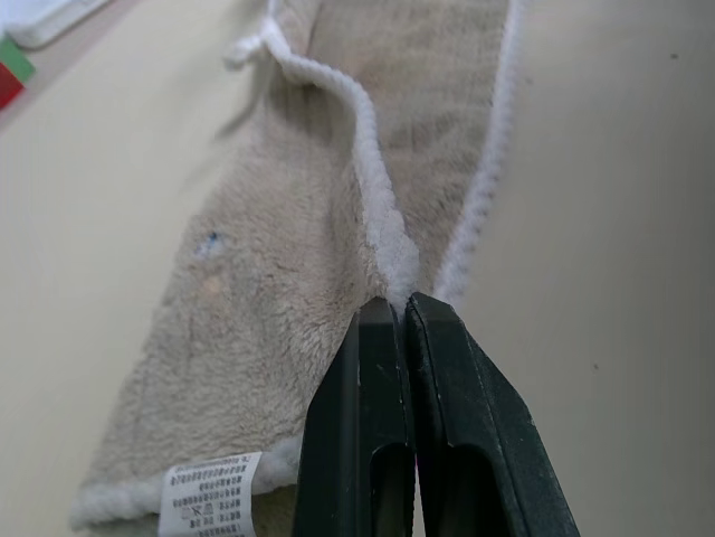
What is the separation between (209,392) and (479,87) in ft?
0.59

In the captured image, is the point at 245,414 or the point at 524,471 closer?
the point at 524,471

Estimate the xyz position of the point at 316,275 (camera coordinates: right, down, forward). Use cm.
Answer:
(-1.2, 0.2, 13.3)

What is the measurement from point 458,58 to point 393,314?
0.20 meters

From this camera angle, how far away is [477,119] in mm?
195

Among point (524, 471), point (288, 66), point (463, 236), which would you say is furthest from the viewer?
point (288, 66)

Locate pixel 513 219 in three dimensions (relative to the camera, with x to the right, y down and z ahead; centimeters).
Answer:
(5.7, -1.8, 15.7)

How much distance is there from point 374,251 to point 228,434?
59 millimetres

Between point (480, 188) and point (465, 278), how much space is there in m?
0.04

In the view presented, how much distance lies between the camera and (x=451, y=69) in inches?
8.80

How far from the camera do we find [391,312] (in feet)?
0.27

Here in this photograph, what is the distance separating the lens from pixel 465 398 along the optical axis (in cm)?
6.3

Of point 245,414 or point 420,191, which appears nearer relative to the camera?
point 245,414

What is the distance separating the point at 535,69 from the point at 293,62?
11.7 centimetres

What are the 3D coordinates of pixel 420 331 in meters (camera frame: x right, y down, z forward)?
(0.011, 0.010, 0.074)

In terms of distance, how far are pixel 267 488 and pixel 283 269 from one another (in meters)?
0.07

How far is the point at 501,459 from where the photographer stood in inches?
2.25

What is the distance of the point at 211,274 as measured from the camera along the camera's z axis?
14.8 cm

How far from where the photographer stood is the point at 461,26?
9.81 inches

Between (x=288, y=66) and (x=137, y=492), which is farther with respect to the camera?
(x=288, y=66)

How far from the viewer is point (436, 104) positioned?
0.21 m

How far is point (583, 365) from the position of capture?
12.3cm

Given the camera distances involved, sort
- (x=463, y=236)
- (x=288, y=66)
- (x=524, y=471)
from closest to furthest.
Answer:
(x=524, y=471) < (x=463, y=236) < (x=288, y=66)
